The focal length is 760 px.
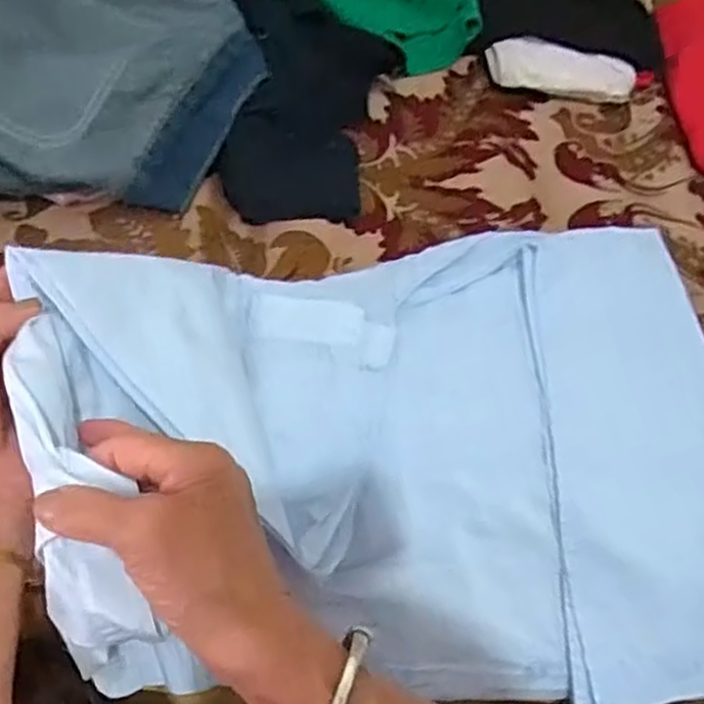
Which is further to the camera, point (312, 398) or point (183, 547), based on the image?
point (312, 398)

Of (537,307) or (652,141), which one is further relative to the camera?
(652,141)

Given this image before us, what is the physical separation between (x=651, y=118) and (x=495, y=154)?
0.143 m

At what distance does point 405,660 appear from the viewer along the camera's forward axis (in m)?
0.414

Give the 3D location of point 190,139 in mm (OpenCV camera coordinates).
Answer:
(-109, -142, 527)

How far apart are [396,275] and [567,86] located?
9.58 inches

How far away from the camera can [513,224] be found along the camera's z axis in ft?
1.860

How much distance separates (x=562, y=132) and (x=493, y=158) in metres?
0.073

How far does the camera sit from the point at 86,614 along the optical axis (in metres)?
0.312

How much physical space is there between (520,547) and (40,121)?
0.409 metres

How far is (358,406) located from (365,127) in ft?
0.885

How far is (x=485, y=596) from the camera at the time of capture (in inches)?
16.89

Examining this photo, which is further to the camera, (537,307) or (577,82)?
(577,82)

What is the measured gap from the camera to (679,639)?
427 mm

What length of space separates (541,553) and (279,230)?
0.281m

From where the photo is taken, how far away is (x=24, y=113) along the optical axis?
509mm

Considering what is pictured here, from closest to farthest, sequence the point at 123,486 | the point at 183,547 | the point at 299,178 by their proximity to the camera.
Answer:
the point at 183,547
the point at 123,486
the point at 299,178

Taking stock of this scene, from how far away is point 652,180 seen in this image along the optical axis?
61.2cm

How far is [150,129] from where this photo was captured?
20.44 inches

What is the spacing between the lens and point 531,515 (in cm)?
43.7

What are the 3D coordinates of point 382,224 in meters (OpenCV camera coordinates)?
(0.021, -0.089, 0.556)

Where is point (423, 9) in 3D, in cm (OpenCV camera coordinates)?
(5.8, -28.2, 67.2)

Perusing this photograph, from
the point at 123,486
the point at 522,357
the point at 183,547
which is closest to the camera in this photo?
the point at 183,547
